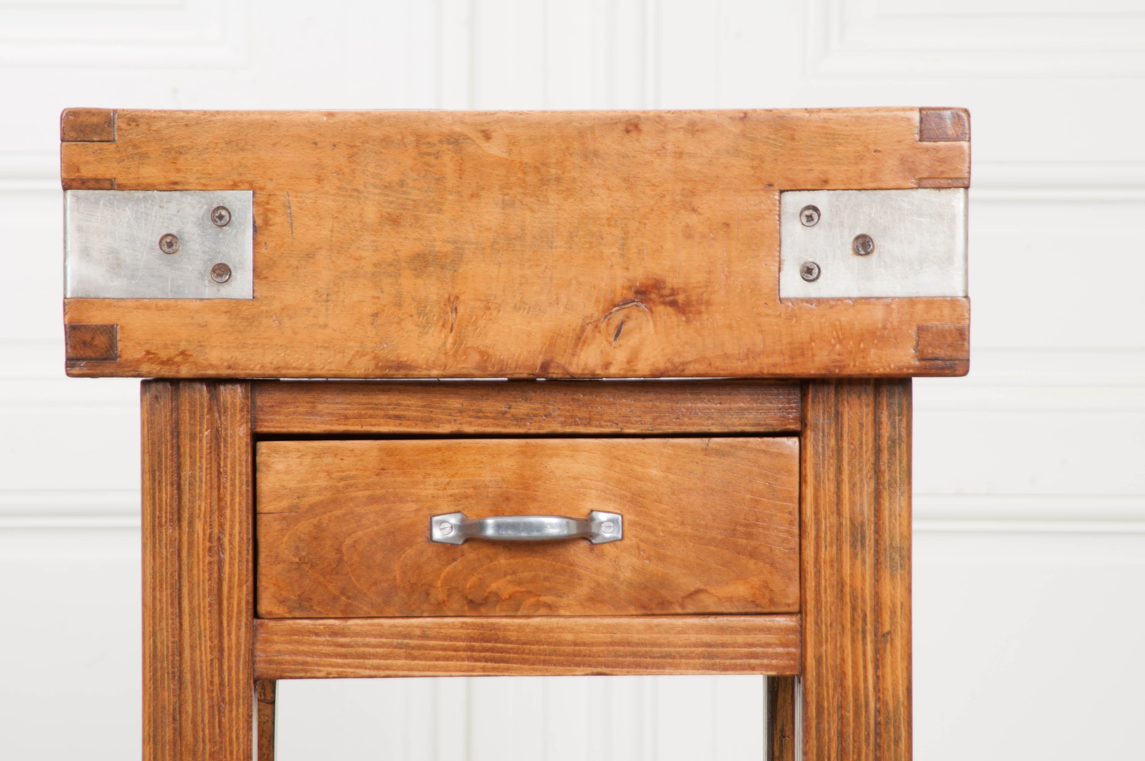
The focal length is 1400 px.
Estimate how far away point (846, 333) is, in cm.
76.8
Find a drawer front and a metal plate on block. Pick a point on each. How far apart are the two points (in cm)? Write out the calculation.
Drawer front: pixel (408, 483), depth ~ 78.7 cm
Metal plate on block: pixel (158, 243), depth ~ 76.6 cm
Difference across the image ~ 18.8 cm
Depth difference = 78.7 - 76.6 = 2.1 cm
Distance = sqrt(difference across the image**2 + depth difference**2) = sqrt(18.8**2 + 2.1**2) = 18.9 cm
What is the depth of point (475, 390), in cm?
79.1
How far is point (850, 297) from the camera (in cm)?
76.8
